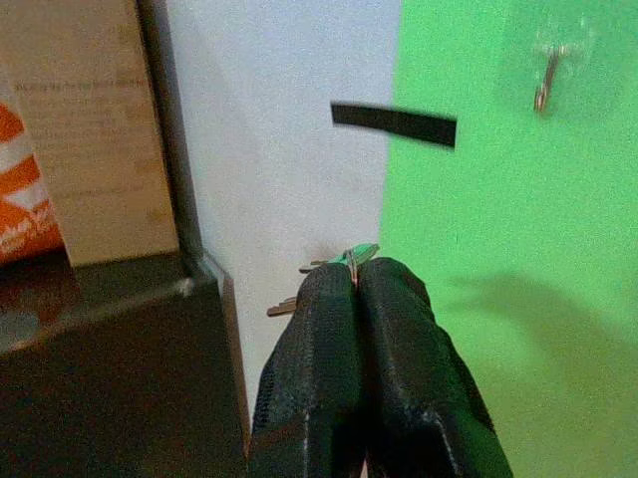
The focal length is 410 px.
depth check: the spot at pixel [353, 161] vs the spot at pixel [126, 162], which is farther the spot at pixel [126, 162]
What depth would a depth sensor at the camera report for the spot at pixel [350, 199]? 323 millimetres
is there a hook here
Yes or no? yes
